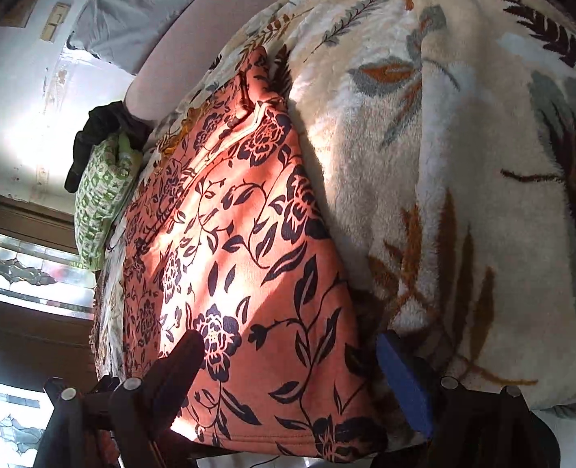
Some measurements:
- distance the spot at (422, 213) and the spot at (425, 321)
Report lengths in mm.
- 49 mm
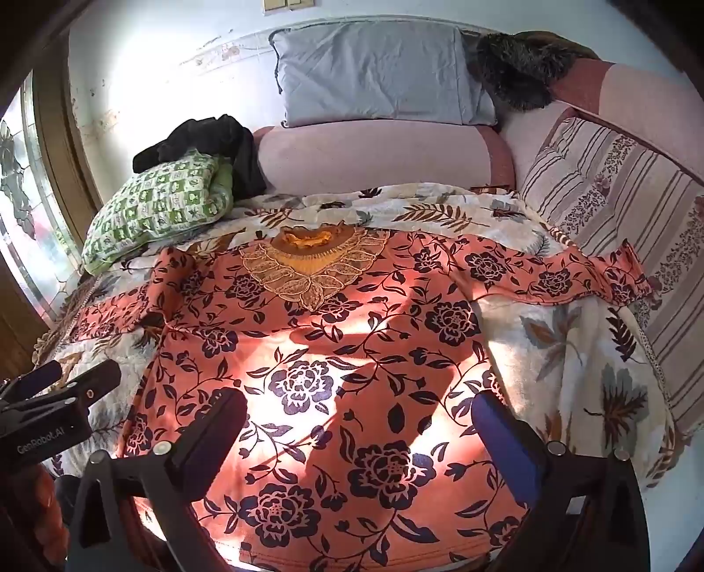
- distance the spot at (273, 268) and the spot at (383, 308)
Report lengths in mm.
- 217 mm
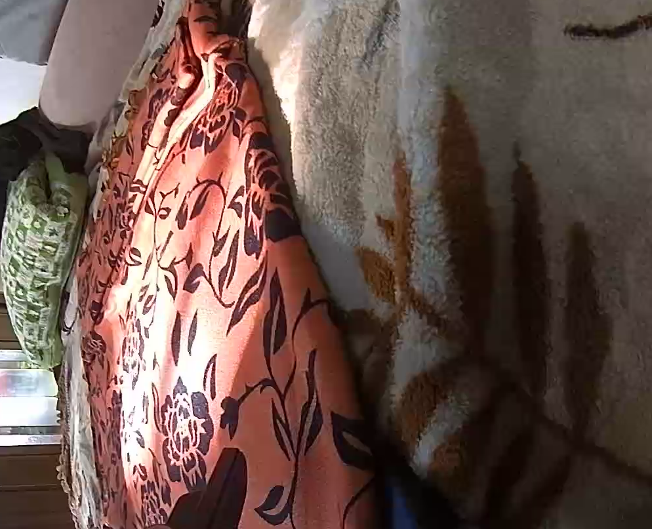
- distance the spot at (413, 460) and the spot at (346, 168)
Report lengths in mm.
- 94 mm
